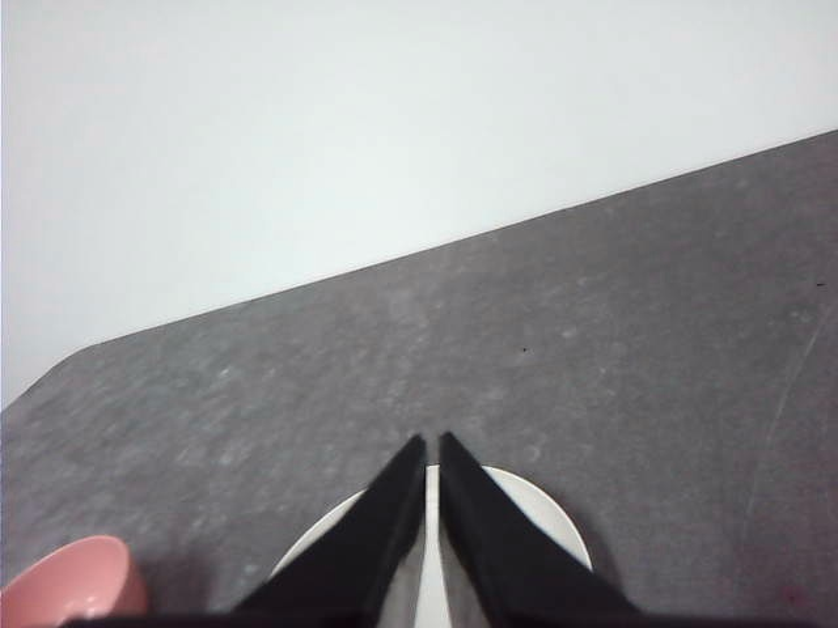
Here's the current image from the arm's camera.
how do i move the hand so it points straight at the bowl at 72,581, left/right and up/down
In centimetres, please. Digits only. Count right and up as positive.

(-25.1, -25.4)

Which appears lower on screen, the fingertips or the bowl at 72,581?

the bowl at 72,581

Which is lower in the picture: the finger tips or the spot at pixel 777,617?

the spot at pixel 777,617

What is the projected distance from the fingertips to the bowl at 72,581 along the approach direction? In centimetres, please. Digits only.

21.4

